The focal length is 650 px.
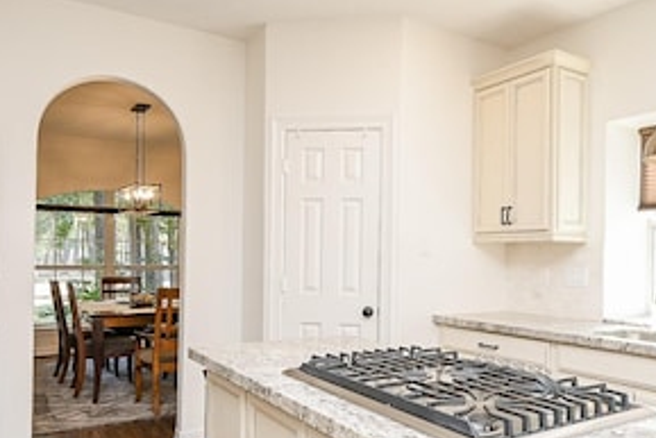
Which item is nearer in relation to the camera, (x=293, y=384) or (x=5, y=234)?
(x=293, y=384)

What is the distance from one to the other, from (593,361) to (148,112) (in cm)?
565

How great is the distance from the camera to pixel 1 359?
12.7 ft

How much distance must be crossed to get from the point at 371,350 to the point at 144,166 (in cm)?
679

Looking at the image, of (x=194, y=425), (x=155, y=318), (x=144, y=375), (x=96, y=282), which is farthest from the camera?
(x=96, y=282)

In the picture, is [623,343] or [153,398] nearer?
[623,343]

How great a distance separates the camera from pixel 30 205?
4024 mm

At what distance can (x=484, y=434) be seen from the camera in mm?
1184

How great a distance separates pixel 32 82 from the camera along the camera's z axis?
160 inches

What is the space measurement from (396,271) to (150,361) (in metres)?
2.70

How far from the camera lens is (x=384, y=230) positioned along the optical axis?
399 cm

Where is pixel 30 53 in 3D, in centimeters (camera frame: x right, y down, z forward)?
(-163, -91, 405)

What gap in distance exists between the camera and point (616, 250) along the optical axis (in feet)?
11.8

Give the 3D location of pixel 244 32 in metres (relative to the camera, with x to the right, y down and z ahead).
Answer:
(-0.52, -1.20, 4.51)

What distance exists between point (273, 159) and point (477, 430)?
315 cm

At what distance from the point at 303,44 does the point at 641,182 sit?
2.25 meters

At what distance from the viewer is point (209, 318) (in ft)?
14.6

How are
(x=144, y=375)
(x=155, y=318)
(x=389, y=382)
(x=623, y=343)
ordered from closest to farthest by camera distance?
(x=389, y=382) → (x=623, y=343) → (x=155, y=318) → (x=144, y=375)

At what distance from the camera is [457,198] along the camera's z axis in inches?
166

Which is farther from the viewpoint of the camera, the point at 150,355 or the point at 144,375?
the point at 144,375

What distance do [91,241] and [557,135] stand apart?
21.5 feet

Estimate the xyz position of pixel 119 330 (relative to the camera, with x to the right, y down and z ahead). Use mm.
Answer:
(-1823, 1018, 6151)

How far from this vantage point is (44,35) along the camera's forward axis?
13.4ft
